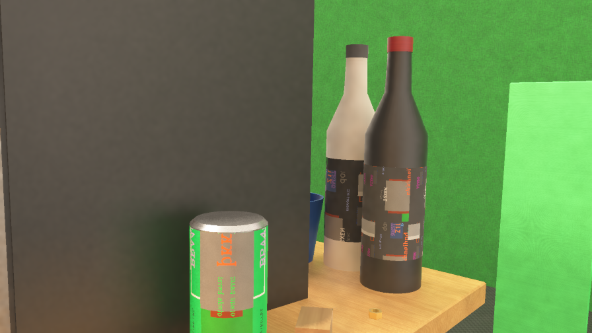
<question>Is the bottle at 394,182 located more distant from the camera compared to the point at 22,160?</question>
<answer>Yes.</answer>
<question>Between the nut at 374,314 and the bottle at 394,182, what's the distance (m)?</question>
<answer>Approximately 0.150 metres.</answer>
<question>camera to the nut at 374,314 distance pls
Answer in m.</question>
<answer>That's 0.509 metres.</answer>
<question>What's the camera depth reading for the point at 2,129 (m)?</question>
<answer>The camera is 0.352 metres from the point at 2,129.</answer>
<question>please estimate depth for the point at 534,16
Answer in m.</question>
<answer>Looks like 2.541 metres.</answer>
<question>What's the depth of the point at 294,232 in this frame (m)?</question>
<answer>Its depth is about 0.541 metres.</answer>
